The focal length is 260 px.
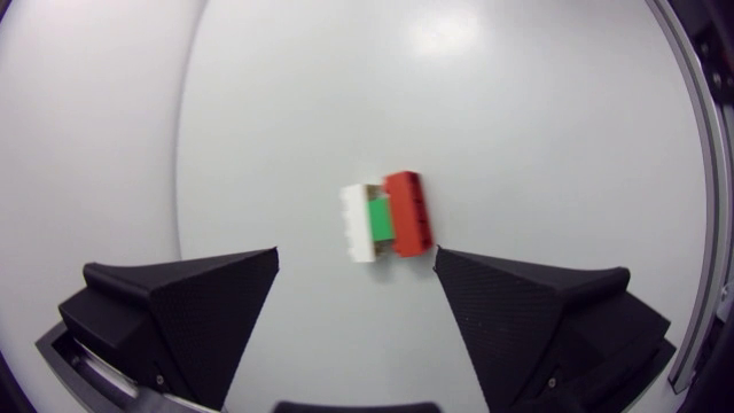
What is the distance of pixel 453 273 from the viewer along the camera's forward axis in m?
0.10

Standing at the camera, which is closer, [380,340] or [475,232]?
[475,232]

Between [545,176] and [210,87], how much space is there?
0.55m

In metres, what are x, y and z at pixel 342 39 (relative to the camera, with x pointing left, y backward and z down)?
(0.014, -0.266, -0.168)

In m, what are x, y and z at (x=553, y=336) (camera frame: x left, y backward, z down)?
(-0.046, -0.039, 0.035)

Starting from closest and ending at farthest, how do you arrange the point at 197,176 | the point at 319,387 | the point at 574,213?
the point at 574,213, the point at 319,387, the point at 197,176

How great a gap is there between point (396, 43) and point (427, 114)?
85 mm

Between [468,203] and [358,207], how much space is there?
0.09m

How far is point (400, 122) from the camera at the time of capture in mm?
225

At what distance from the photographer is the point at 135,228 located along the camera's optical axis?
431 mm

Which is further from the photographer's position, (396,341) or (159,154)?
(159,154)

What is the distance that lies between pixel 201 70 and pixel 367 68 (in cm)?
46.3

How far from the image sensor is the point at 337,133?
262 mm

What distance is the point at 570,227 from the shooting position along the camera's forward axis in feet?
0.47

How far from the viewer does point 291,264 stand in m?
0.29

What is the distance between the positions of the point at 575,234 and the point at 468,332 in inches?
5.50

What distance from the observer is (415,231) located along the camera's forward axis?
0.18 metres

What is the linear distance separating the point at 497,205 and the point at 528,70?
0.12 m

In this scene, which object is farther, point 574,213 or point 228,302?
point 574,213

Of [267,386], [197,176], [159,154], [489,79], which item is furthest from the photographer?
[159,154]

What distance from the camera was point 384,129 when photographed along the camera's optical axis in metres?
0.23

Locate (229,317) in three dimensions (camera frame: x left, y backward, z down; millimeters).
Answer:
(38, -65, 39)

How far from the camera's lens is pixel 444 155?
8.01 inches
